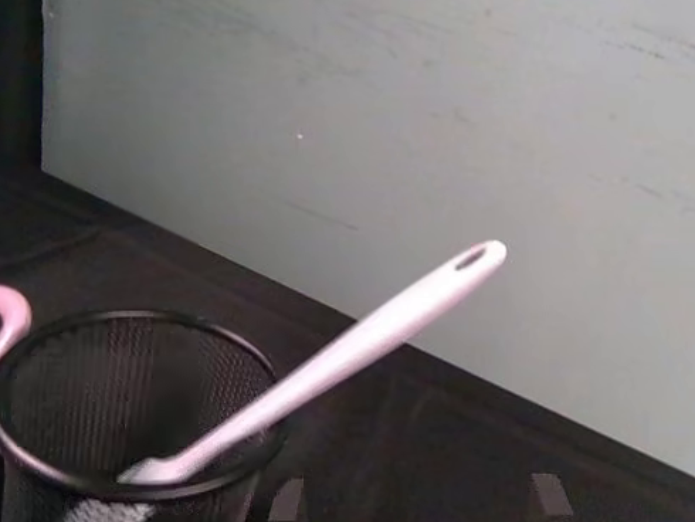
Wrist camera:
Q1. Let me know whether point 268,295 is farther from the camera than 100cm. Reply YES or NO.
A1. NO

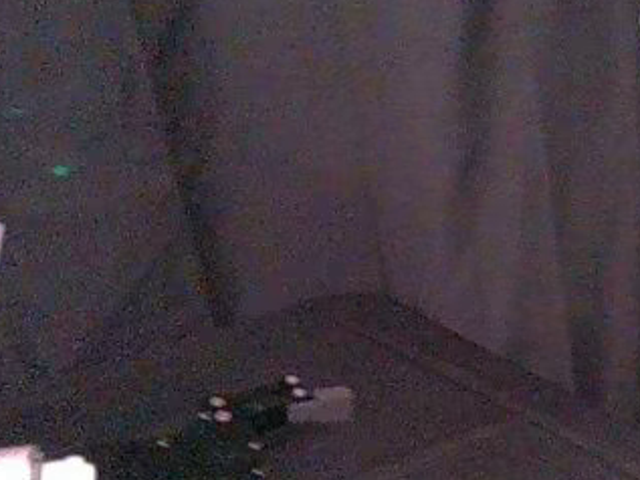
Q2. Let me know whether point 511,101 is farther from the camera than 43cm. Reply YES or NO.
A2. YES

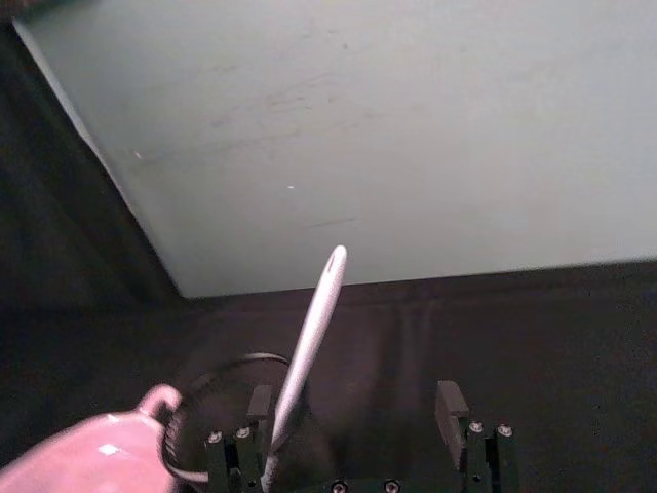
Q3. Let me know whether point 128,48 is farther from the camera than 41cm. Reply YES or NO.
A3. YES

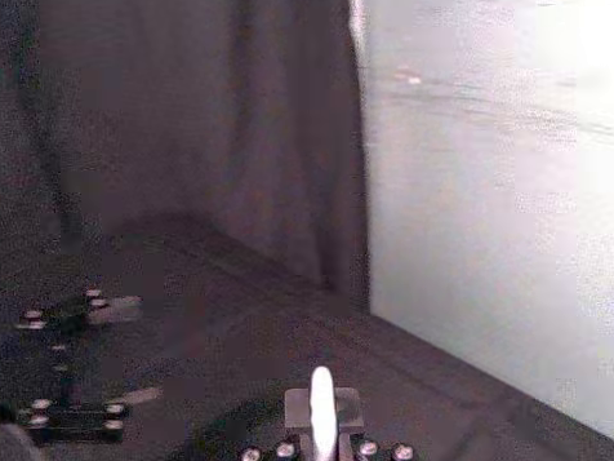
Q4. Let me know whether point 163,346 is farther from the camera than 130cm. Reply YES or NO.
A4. NO

